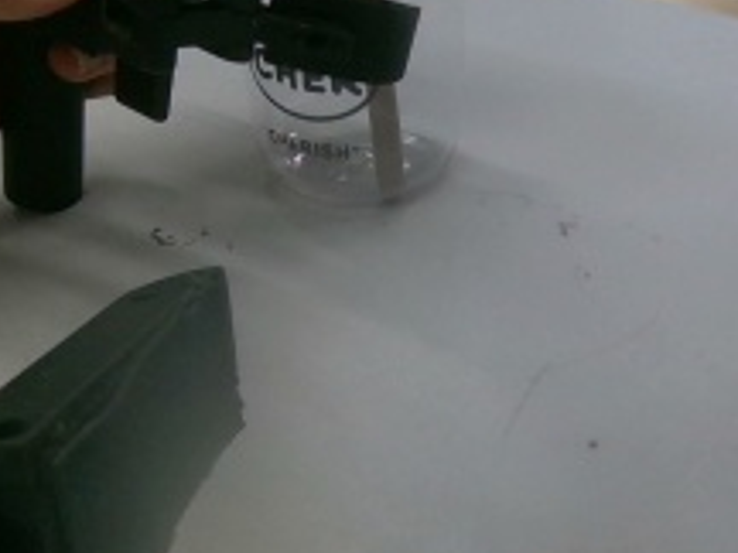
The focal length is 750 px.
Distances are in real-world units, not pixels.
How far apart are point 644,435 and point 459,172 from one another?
0.431ft

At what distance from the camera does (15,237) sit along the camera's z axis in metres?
0.27

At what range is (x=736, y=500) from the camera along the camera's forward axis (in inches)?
6.01

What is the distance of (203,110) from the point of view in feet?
1.08

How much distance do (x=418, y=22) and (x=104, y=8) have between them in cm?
7.9

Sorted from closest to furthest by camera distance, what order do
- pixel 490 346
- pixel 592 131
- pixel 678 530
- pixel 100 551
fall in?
pixel 100 551 → pixel 678 530 → pixel 490 346 → pixel 592 131

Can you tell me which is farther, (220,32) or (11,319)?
(11,319)

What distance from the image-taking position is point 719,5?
44.9 cm

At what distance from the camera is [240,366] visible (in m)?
0.21

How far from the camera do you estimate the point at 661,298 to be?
0.21 metres

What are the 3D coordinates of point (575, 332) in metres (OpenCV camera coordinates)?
(0.057, 0.016, 0.200)

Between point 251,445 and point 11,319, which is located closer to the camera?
point 251,445

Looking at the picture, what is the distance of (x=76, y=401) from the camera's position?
0.223 ft

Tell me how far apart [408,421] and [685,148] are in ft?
0.54

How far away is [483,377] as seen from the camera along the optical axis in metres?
0.19

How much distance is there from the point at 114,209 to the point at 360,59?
0.12 meters

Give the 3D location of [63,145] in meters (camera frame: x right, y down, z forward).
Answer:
(-0.096, -0.043, 0.259)

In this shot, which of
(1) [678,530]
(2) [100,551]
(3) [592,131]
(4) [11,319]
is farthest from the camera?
(3) [592,131]

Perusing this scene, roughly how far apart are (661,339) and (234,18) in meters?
0.14

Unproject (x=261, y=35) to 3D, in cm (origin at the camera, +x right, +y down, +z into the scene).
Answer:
(-2.7, -6.2, 19.7)

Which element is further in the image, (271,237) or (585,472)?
(271,237)

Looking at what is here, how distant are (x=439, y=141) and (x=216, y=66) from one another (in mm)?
160

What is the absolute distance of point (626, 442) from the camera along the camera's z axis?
0.555 feet
